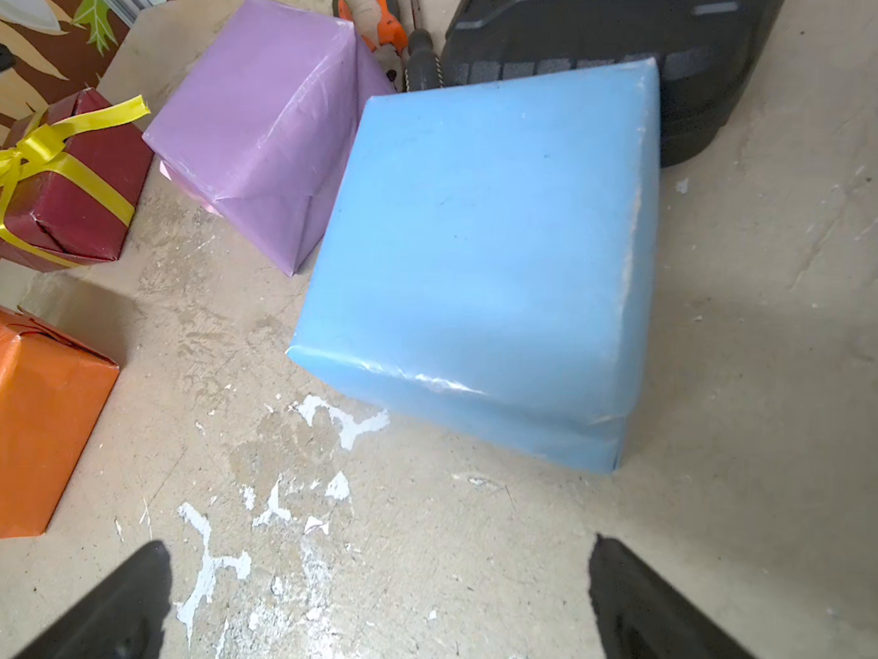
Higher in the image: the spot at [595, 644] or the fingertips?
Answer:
the fingertips
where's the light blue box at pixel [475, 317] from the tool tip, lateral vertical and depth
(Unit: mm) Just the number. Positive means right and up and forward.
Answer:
(+34, +21, +75)
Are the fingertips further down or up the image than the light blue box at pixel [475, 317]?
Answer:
down
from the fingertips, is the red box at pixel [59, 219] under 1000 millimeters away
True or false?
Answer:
true
